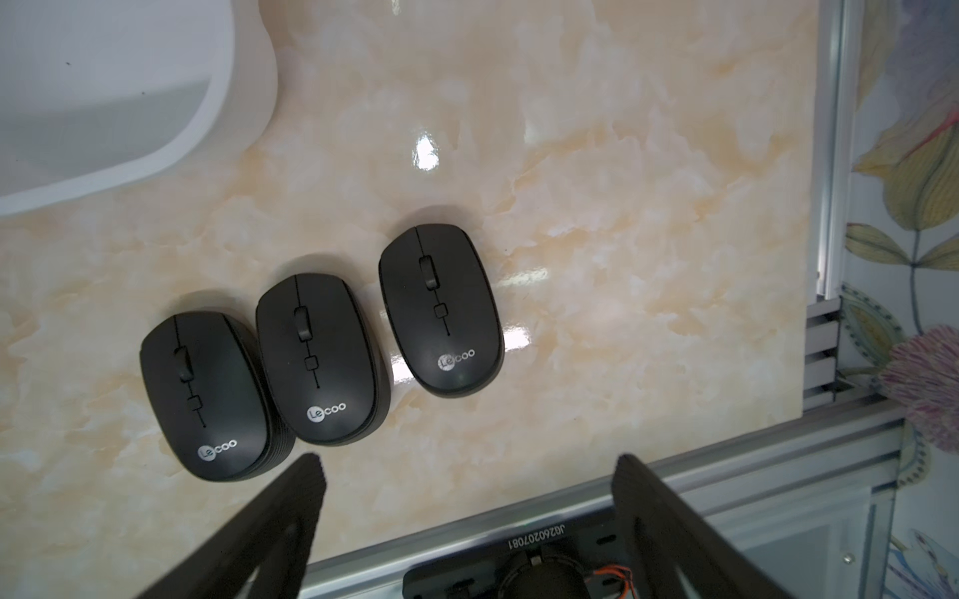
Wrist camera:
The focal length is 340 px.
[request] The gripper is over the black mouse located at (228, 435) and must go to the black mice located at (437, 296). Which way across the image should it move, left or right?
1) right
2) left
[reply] 1)
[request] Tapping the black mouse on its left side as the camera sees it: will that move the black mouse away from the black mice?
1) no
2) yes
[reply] 1)
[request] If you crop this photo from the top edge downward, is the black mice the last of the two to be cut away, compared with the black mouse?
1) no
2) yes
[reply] 1)
